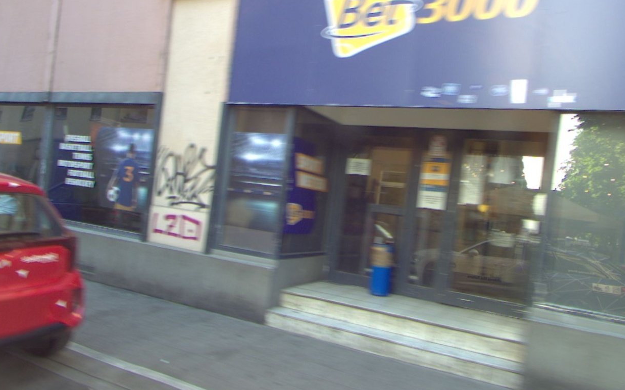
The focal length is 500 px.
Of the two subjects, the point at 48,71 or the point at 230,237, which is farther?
the point at 48,71

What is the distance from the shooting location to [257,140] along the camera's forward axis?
6061 millimetres

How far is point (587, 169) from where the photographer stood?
4.73 metres

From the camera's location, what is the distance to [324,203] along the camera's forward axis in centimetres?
697

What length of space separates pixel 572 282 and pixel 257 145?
143 inches

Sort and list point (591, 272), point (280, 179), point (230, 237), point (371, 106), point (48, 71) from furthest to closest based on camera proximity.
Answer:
point (48, 71), point (230, 237), point (280, 179), point (371, 106), point (591, 272)

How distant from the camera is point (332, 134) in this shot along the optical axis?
22.9 feet

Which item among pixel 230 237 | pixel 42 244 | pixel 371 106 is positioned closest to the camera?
pixel 42 244

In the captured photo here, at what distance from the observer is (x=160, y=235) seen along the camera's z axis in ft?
21.6

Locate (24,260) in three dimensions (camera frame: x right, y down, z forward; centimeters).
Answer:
(-204, 44, 348)

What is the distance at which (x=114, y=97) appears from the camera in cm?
709

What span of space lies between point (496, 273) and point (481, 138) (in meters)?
5.12

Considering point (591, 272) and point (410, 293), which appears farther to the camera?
point (410, 293)

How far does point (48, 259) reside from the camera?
368cm

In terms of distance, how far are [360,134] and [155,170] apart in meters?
2.77

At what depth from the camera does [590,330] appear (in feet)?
14.1

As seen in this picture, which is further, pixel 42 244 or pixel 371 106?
pixel 371 106

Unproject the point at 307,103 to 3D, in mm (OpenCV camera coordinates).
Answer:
(-58, -974, 5659)

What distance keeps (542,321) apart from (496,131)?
246 cm

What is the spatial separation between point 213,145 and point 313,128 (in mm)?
1273

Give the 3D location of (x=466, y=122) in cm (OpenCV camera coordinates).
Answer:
(187, -85, 628)

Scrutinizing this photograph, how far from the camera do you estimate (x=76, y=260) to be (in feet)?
13.1

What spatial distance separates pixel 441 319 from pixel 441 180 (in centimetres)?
184
